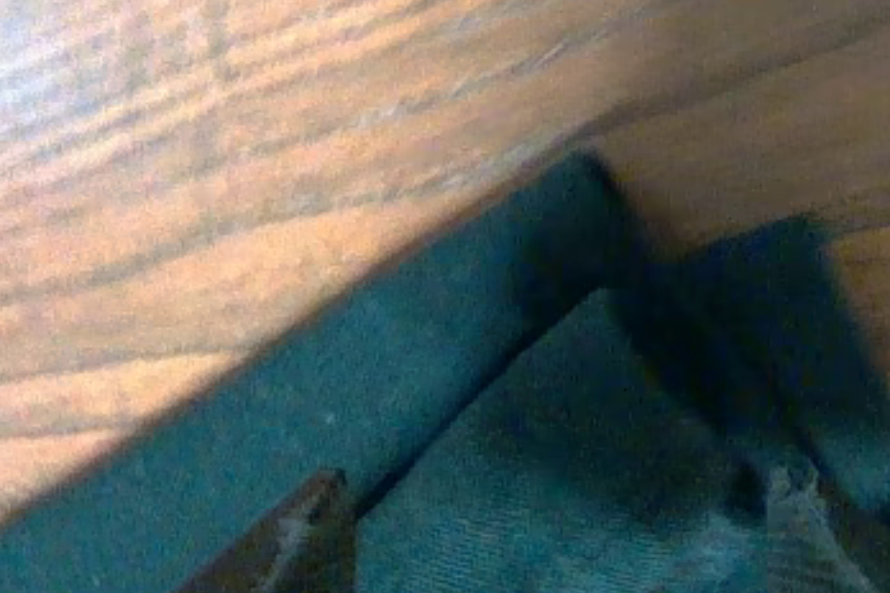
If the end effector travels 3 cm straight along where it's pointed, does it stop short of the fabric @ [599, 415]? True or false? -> true
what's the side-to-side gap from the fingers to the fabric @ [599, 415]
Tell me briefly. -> Something like 0.7 cm to the right.
